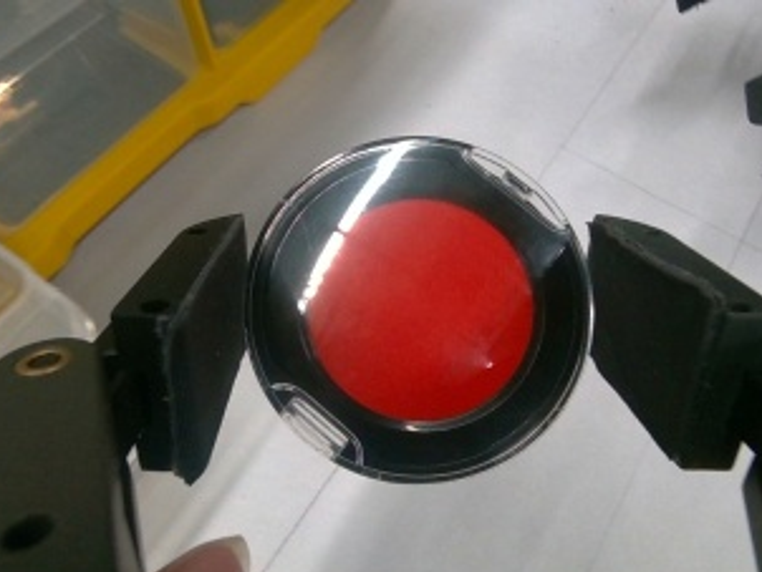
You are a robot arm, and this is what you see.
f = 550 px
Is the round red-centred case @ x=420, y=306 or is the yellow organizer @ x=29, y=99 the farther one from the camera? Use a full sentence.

Depth comparison of the round red-centred case @ x=420, y=306 and the yellow organizer @ x=29, y=99: the farther is the yellow organizer.

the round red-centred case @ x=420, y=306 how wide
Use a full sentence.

A grasp on the round red-centred case @ x=420, y=306 requires a jaw opening of about 2.2 in.

